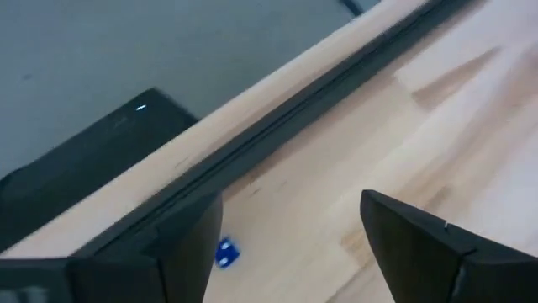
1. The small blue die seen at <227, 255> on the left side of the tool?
yes
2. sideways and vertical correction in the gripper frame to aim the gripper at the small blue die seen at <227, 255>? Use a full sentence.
The sideways and vertical offset from the gripper's axis to the small blue die seen at <227, 255> is 35 millimeters to the left and 54 millimeters down.
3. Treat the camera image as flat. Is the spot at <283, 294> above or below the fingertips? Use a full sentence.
The spot at <283, 294> appears below the fingertips in the camera image.
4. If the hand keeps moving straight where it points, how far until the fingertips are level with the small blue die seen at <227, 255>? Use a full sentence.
Counting only the direction the gripper points, the small blue die seen at <227, 255> is ahead of the jaw tips by 32 millimeters.
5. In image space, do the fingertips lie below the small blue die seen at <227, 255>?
No.
